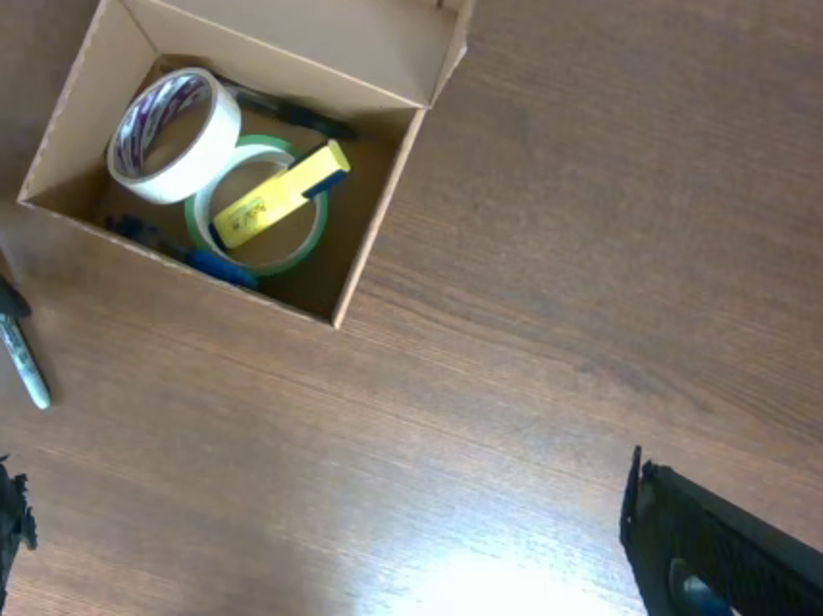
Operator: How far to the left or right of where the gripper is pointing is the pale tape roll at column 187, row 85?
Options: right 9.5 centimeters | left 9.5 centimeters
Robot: left 9.5 centimeters
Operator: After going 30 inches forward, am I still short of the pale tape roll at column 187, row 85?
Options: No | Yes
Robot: No
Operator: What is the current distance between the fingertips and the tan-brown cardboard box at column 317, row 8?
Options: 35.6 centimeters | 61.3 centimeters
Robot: 35.6 centimeters
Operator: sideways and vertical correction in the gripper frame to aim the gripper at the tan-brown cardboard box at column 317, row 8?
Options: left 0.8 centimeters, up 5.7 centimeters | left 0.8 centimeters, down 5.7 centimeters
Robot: left 0.8 centimeters, up 5.7 centimeters
